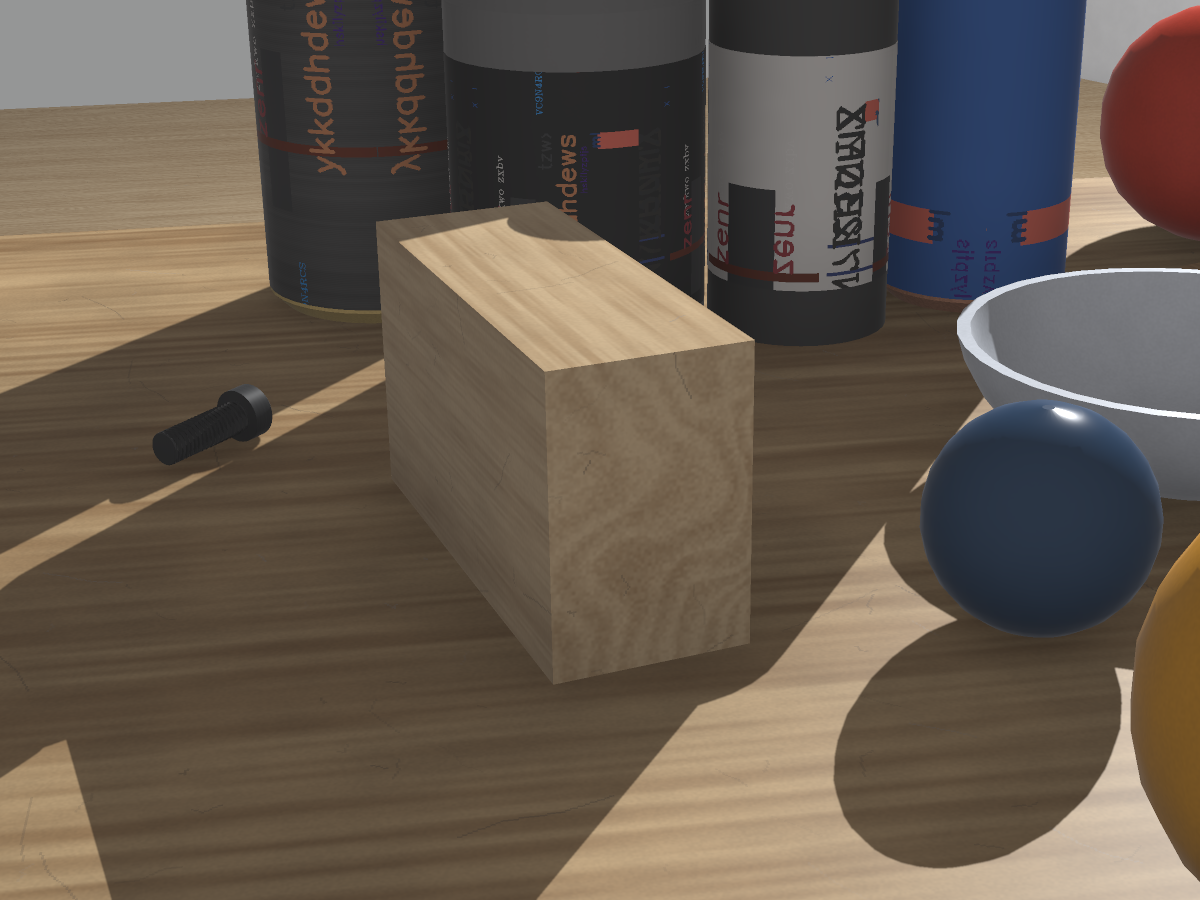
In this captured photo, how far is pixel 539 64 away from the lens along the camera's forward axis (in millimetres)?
441

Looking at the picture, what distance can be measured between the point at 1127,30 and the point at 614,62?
4.64 meters

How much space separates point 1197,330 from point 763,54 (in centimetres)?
12.5

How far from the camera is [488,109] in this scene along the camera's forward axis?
0.45m

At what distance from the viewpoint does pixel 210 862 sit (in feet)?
0.94

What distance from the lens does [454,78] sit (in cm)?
45.9

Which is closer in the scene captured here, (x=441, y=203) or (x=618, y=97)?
(x=618, y=97)

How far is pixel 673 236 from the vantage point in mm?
466

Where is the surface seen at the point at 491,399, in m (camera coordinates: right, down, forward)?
(-0.019, -0.009, 0.344)

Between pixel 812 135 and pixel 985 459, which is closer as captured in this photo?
pixel 985 459

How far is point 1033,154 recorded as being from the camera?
0.51 m

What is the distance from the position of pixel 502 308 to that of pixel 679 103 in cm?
13.0

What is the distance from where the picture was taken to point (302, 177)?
50.8 centimetres

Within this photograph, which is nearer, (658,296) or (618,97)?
(658,296)

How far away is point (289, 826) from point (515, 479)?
0.07 m

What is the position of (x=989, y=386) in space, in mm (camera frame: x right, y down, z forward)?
(82, -13, 403)

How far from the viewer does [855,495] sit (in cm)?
41.0
